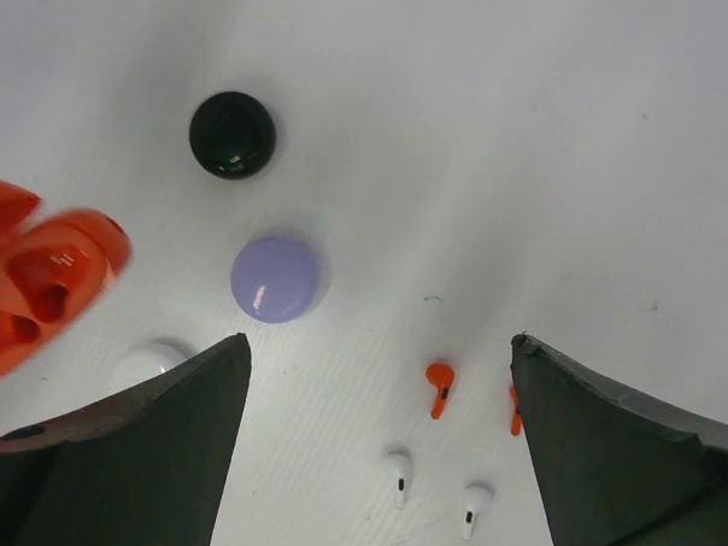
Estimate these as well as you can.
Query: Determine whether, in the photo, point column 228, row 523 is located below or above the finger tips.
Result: Point column 228, row 523 appears below the finger tips in the photo.
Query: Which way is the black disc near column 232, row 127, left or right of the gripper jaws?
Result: Left, I think.
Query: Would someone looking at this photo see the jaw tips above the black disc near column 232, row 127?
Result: No.
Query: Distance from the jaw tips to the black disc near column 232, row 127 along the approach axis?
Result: Roughly 15.2 cm ahead of the tips.
